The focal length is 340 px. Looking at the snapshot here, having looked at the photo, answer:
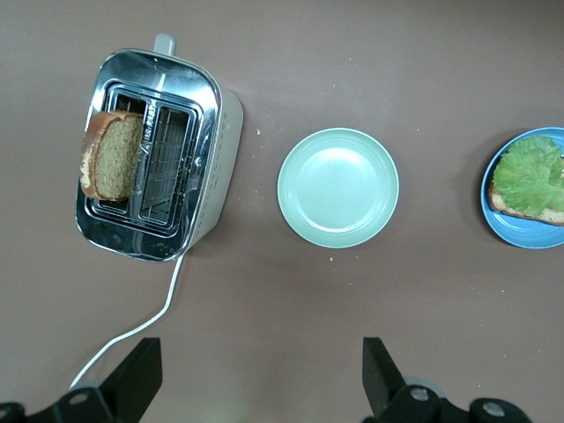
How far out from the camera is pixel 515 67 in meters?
0.538

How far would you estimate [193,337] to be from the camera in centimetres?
64.7

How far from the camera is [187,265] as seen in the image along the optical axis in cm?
62.1

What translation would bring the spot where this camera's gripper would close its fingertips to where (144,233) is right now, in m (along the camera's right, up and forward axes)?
(-0.164, 0.040, 0.258)

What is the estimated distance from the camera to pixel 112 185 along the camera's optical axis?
1.319 ft

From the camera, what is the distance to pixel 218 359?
654 mm

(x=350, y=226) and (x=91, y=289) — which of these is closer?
(x=350, y=226)

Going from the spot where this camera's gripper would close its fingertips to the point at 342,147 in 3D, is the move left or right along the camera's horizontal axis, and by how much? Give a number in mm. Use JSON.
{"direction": "right", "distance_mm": 105}

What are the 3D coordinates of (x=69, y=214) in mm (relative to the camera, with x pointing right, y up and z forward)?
(-390, 1, 612)

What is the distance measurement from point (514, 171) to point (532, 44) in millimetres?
200

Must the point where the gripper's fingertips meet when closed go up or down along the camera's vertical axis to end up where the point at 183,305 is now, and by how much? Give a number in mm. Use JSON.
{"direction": "down", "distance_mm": 106}

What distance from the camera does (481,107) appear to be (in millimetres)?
551

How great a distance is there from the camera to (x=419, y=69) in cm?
54.5

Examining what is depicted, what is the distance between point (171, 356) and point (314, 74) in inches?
22.75

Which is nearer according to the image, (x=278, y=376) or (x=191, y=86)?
(x=191, y=86)

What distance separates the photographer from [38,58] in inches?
22.22

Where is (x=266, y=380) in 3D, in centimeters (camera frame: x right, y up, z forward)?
(-3.5, -32.0, 65.8)

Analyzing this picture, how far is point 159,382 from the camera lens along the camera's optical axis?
0.497 ft

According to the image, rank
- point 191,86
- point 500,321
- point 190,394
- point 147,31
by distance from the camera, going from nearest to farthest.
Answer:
point 191,86, point 147,31, point 500,321, point 190,394

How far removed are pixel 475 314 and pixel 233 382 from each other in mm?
471

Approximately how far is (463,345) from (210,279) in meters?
0.483

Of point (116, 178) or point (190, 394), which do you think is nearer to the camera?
point (116, 178)

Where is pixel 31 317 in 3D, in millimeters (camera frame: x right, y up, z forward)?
(-490, -198, 653)

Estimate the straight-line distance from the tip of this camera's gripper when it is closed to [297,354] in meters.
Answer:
0.523

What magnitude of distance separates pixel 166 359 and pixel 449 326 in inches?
21.27

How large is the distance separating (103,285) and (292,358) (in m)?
0.380

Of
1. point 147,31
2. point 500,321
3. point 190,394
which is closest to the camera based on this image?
point 147,31
